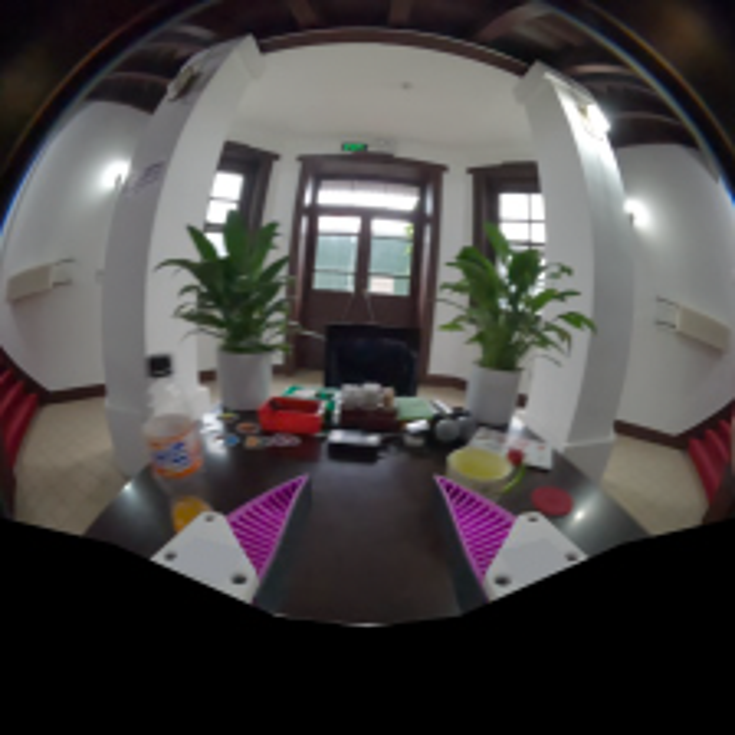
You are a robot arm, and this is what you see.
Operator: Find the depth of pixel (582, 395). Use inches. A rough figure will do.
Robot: Roughly 40 in from the viewpoint.
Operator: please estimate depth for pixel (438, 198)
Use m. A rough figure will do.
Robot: 3.17 m.
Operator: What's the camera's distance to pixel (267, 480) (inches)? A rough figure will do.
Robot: I'd say 15 in.
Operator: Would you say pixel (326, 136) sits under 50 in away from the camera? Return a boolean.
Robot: False
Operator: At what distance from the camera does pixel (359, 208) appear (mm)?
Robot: Depth: 3528 mm.
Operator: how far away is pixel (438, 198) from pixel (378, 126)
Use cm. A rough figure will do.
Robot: Estimated: 124 cm.
